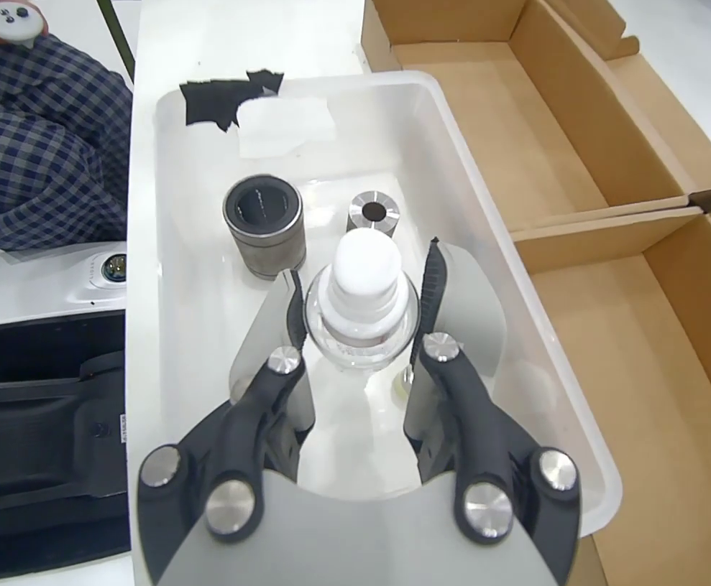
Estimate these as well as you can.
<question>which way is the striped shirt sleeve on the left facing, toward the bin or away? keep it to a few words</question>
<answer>It's checked, not striped</answer>
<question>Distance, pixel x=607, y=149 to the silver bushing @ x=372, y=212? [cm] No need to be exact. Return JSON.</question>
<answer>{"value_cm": 27}</answer>
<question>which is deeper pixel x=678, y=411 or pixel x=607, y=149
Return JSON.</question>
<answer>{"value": "pixel x=607, y=149"}</answer>
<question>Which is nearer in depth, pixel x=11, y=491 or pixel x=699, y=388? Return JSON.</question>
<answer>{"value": "pixel x=699, y=388"}</answer>
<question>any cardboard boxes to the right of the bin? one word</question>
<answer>Yes</answer>
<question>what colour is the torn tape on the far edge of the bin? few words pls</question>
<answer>Black</answer>
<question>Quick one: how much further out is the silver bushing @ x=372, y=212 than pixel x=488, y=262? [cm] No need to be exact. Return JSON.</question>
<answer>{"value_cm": 5}</answer>
